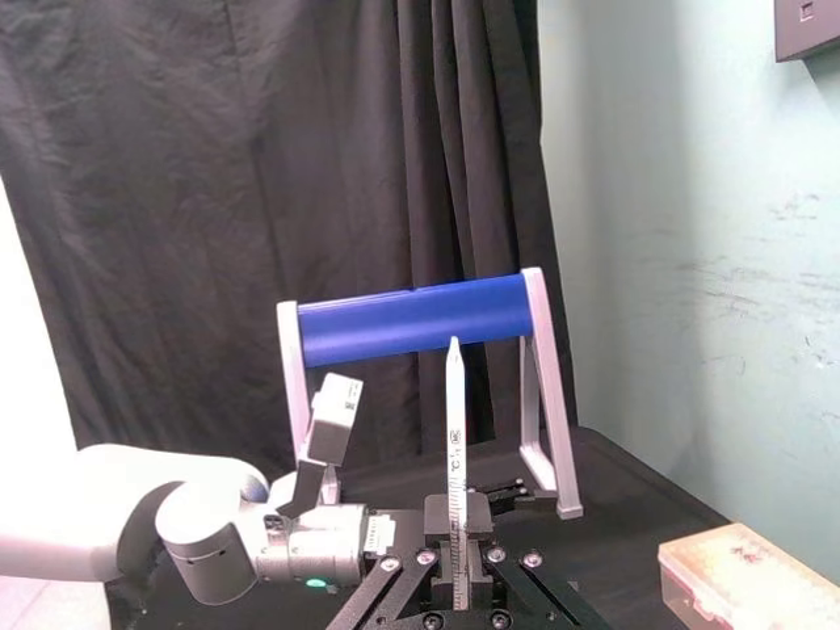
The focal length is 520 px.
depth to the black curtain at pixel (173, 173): 125.4 cm
